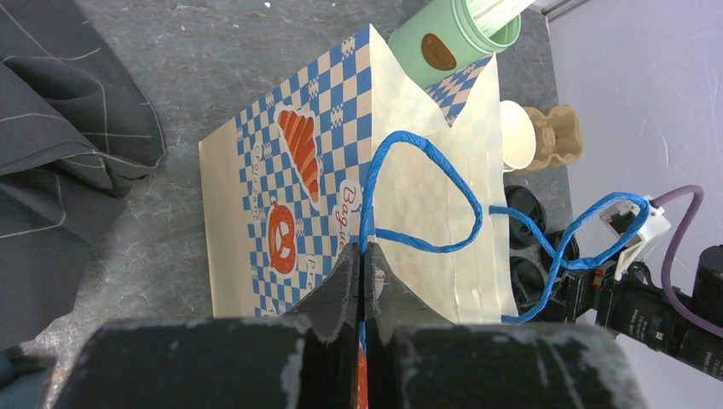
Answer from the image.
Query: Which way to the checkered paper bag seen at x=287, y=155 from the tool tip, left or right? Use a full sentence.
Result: To grasp the checkered paper bag seen at x=287, y=155, the jaws have to slide left.
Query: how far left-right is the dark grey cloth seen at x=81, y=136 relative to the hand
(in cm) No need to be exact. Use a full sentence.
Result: For the fingers to line up with the dark grey cloth seen at x=81, y=136, the hand should shift 20 centimeters to the left.
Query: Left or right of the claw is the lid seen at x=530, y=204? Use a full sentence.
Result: To grasp the lid seen at x=530, y=204, the jaws have to slide right.
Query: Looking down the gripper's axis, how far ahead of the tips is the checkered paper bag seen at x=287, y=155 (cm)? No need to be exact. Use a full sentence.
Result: The forward distance from the fingertips along the gripper's axis to the checkered paper bag seen at x=287, y=155 is 9 centimeters.
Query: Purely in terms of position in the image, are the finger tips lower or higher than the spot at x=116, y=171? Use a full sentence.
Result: In the image, the finger tips appear lower than the spot at x=116, y=171.
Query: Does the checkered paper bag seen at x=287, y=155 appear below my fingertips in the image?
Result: No.
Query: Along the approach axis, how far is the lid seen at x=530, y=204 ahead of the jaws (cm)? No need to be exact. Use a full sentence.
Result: Along the tool axis, the lid seen at x=530, y=204 sits beyond the tool tip by 24 centimeters.
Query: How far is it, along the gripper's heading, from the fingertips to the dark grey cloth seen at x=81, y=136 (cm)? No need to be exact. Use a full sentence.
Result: Along the gripper's pointing direction, the dark grey cloth seen at x=81, y=136 lies ahead of the fingertips by 13 centimeters.
